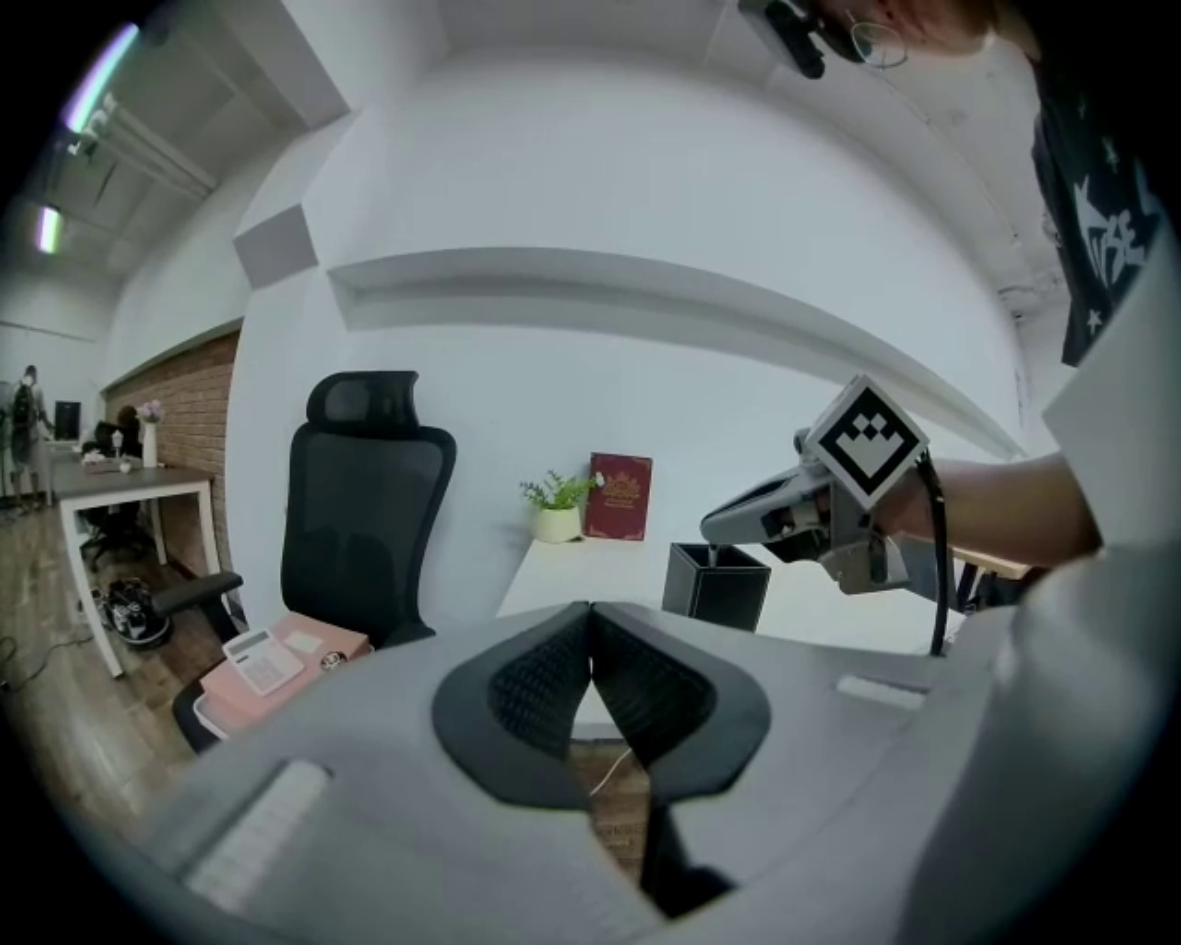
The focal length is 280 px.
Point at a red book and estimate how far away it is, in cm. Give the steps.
Position in the image: (617, 506)
Endpoints: (589, 494), (648, 500)
Size in pixels = sqrt((648 - 589)**2 + (500 - 494)**2) = 59 px
Actual size ~ 15.3 cm
Depth = focal length * actual size / size in pixels = 280 * 15.3 / 59 = 72.6 cm
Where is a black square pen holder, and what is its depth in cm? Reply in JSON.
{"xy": [724, 591], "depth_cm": 24.9}
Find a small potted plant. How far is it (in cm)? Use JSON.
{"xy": [556, 497], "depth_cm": 67.7}
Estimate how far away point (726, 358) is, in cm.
76.9
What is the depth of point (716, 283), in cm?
64.4
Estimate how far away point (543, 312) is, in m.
0.734
